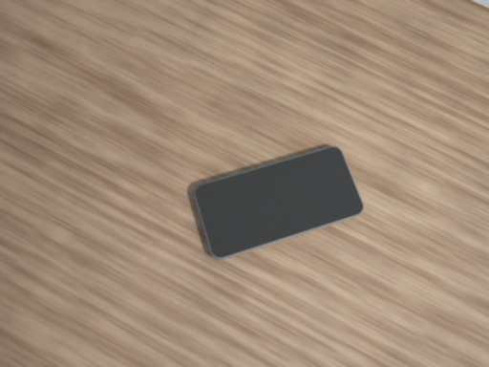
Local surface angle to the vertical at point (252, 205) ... 90°
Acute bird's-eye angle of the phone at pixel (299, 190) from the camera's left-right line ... 18°
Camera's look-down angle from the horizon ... 75°
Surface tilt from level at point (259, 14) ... 0°
